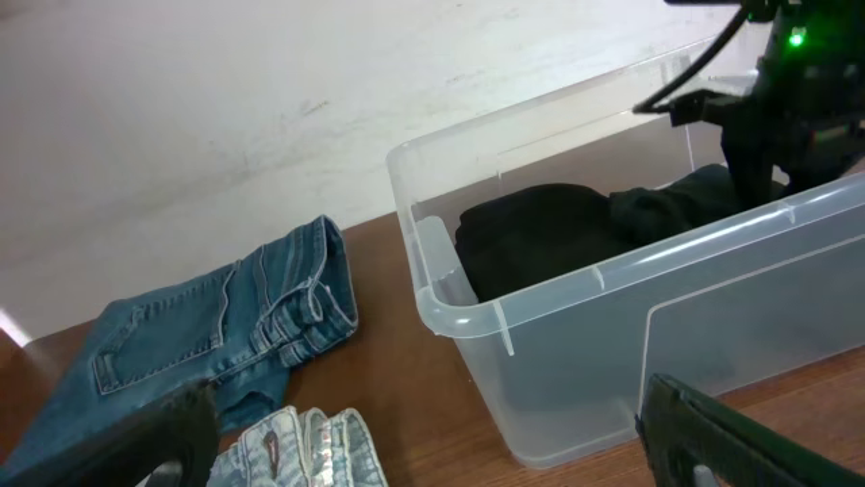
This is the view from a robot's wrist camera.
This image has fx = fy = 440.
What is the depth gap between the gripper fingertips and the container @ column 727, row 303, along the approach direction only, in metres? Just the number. 0.104
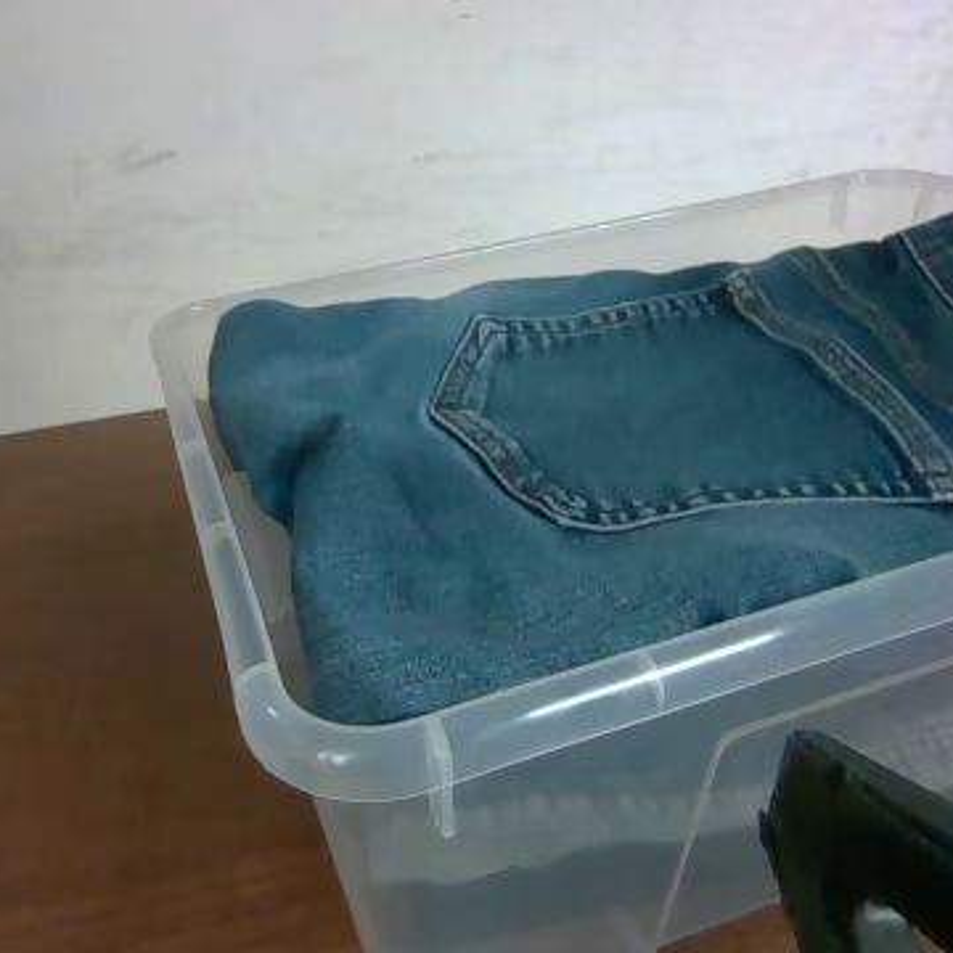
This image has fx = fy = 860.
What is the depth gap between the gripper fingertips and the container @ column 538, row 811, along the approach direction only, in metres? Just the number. 0.061
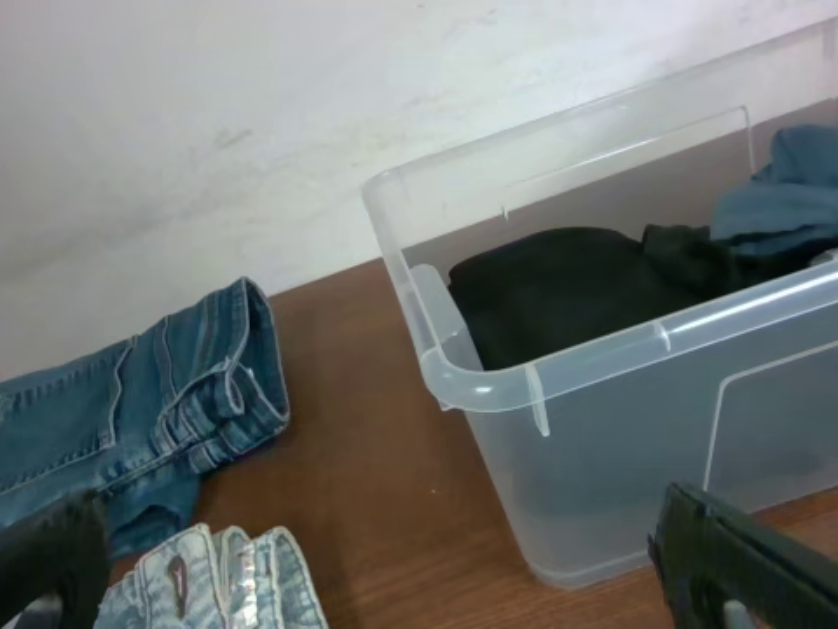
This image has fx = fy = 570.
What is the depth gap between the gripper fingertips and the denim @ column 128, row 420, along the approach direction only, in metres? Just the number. 0.261
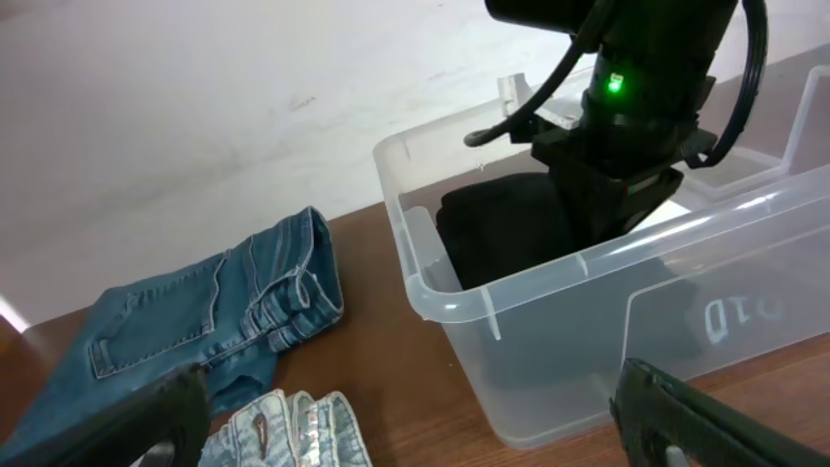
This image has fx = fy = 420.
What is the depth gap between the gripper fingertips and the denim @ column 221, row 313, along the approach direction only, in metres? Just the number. 0.261
